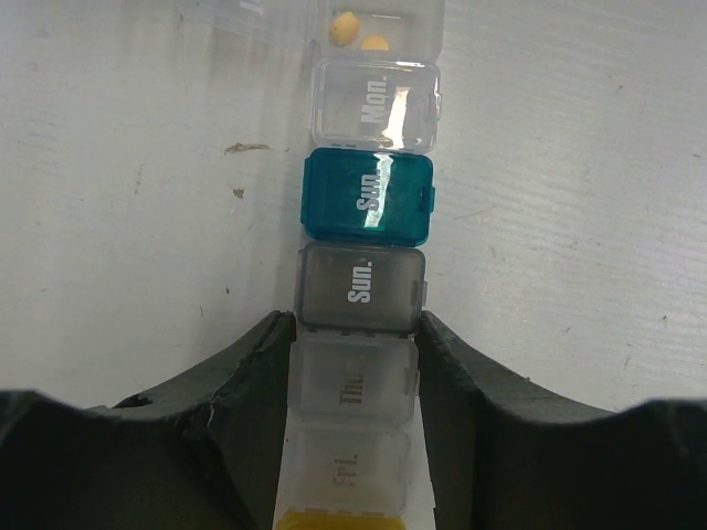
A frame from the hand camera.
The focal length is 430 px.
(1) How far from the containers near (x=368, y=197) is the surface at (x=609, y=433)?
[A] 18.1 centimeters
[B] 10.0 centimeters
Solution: B
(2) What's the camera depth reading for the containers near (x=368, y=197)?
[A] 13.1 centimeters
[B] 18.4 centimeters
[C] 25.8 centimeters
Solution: A
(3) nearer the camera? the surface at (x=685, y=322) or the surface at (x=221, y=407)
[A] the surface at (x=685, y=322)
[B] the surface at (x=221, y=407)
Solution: B
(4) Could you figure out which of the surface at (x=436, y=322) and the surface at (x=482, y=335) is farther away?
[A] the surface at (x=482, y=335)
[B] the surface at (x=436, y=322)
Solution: A
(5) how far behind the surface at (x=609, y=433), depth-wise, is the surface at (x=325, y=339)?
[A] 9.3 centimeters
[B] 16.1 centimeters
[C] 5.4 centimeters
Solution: A
